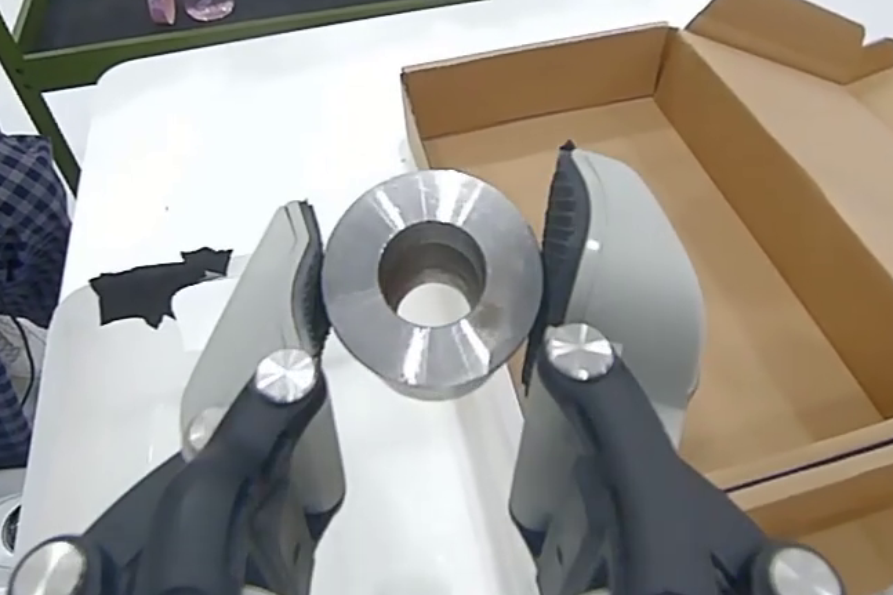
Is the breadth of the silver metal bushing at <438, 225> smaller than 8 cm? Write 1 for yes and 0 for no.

1

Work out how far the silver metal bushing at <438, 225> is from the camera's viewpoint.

About 116 mm.

